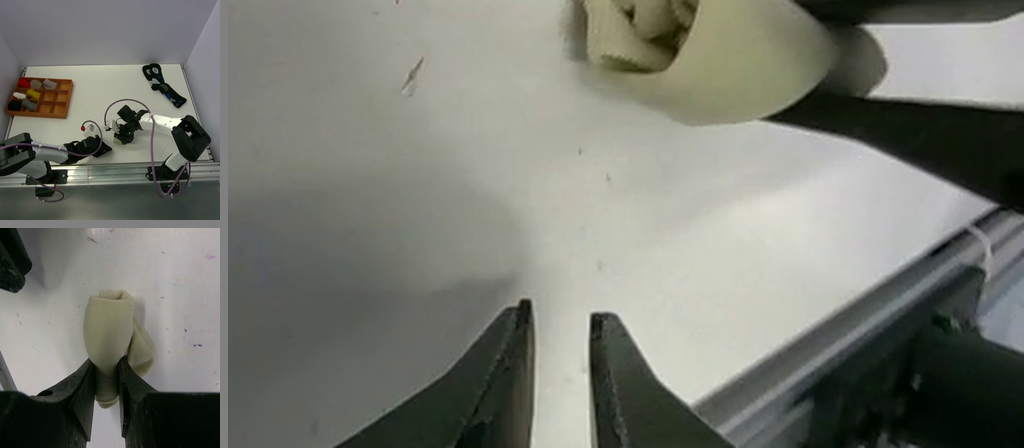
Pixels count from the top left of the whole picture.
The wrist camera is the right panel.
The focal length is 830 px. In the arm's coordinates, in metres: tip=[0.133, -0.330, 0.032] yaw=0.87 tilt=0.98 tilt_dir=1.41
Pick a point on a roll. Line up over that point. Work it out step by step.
Roll: pixel (680, 24)
Going straight down, the gripper lands at: (476, 289)
Offset right in the image ≈ 0.036 m
Offset up in the image ≈ 0.049 m
Image right, in the arm's axes = (cos(yaw), sin(yaw)) = (cos(0.87), sin(0.87)) = (0.645, 0.764)
Image up, in the arm's axes = (-sin(yaw), cos(yaw)) = (-0.764, 0.645)
Move = offset right · image right + offset up · image up = 0.036 · (0.645, 0.764) + 0.049 · (-0.764, 0.645) = (-0.014, 0.059) m
New position = tip + move = (0.133, -0.330) + (-0.014, 0.059) = (0.119, -0.271) m
Length of the move = √((-0.014)² + 0.059²) = 0.061 m
Lined up before moving (within 0.02 m)? 0.061 ≥ 0.02, so no
